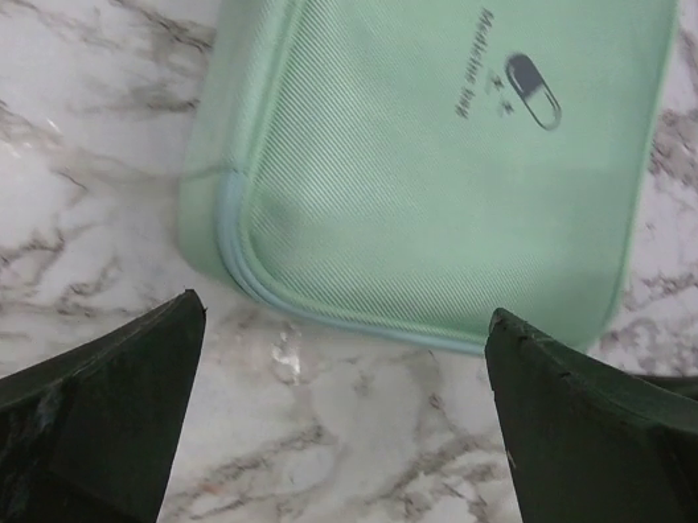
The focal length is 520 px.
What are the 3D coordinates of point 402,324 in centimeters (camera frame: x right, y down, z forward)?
(2.3, 2.7, 22.6)

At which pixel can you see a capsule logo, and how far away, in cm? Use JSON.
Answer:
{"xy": [536, 90], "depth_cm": 24.8}

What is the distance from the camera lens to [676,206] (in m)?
0.47

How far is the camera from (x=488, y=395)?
0.38 metres

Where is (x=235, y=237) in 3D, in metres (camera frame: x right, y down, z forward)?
(-0.042, -0.009, 0.192)

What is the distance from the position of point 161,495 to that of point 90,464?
1.74 inches

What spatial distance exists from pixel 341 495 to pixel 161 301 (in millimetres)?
169

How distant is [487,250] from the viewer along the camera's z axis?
24.4 centimetres

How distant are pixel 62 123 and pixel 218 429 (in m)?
0.17

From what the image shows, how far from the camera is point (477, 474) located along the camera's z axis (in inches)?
15.08

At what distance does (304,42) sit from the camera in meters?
0.19

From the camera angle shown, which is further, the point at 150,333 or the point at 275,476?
the point at 275,476

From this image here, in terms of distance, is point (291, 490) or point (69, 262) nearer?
point (69, 262)

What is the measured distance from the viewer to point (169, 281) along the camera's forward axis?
0.27 m

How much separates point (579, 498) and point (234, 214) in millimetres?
144

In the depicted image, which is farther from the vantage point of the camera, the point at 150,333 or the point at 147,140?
the point at 147,140

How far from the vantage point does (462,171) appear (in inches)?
9.17

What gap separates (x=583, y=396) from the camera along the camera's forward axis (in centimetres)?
8.4
